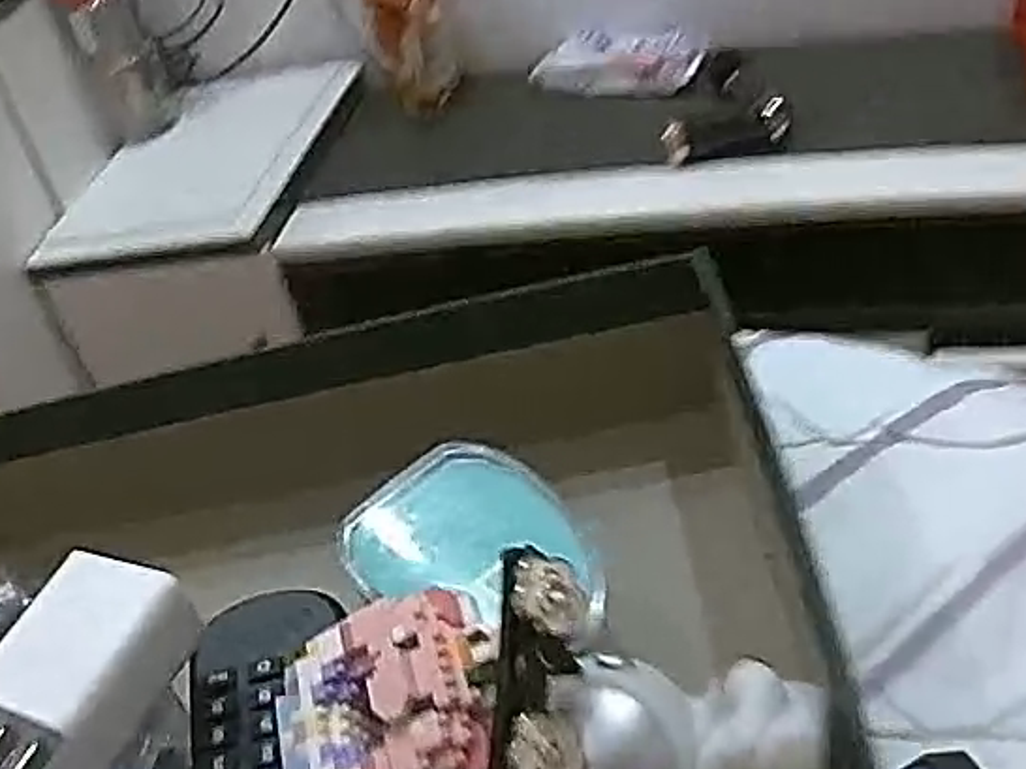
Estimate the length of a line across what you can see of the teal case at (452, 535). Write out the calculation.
True size ≈ 5.9 cm
Edges: (342, 559), (570, 511)
Apparent size = √((570 − 342)² + (559 − 511)²) = 233 px
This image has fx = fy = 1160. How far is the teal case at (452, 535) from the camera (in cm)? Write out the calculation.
Depth = focal length × true size ÷ apparent size = 1160 × 5.9 ÷ 233 = 29.4 cm
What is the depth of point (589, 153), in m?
1.135
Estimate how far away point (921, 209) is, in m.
0.935
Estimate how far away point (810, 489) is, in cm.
31.2
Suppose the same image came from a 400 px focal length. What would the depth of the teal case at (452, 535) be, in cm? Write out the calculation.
Depth = focal length × true size ÷ apparent size = 400 × 5.9 ÷ 233 = 10.1 cm
